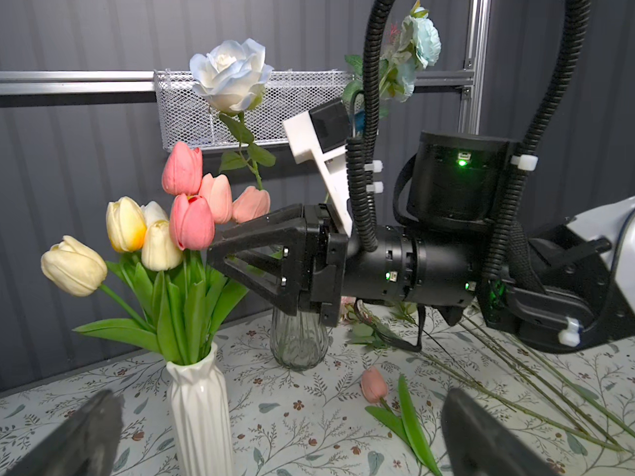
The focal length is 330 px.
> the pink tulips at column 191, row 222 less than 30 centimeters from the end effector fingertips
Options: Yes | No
Yes
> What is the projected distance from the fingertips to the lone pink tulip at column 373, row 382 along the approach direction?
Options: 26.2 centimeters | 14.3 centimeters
26.2 centimeters
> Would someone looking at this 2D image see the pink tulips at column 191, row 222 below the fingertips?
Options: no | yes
no
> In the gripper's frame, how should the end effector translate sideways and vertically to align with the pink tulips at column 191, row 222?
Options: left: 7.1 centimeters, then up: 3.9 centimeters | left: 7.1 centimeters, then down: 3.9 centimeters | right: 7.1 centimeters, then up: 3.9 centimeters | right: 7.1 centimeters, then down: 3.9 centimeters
left: 7.1 centimeters, then down: 3.9 centimeters
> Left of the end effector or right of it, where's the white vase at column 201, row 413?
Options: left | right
left
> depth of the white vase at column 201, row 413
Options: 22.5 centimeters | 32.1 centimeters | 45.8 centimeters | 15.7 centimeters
32.1 centimeters
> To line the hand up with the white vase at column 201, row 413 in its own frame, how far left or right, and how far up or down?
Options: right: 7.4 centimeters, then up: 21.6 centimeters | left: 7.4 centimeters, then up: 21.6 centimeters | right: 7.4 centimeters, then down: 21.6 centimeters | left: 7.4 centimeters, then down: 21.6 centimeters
left: 7.4 centimeters, then down: 21.6 centimeters
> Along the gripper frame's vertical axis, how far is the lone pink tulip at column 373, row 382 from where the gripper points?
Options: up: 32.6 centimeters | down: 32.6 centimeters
down: 32.6 centimeters
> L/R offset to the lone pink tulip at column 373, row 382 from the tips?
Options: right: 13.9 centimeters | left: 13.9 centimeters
right: 13.9 centimeters
